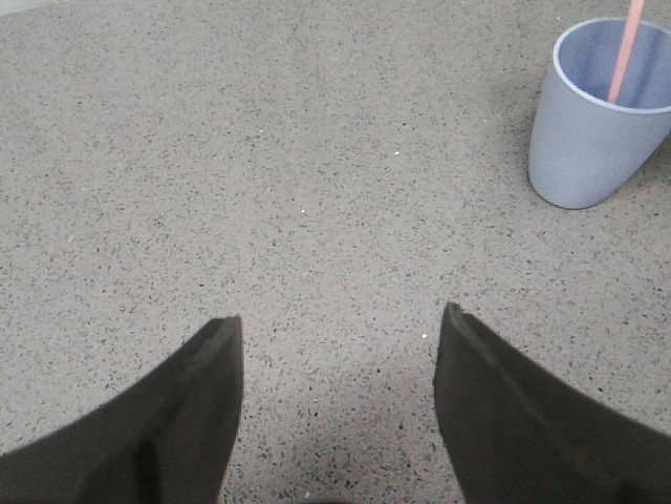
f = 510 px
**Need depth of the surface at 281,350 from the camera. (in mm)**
314

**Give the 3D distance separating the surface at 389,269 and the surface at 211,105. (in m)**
0.214

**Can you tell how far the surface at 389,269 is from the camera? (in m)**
0.339

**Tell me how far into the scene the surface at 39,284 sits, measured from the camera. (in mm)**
349

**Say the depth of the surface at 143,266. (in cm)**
35.2

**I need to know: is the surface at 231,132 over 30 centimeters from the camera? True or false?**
true

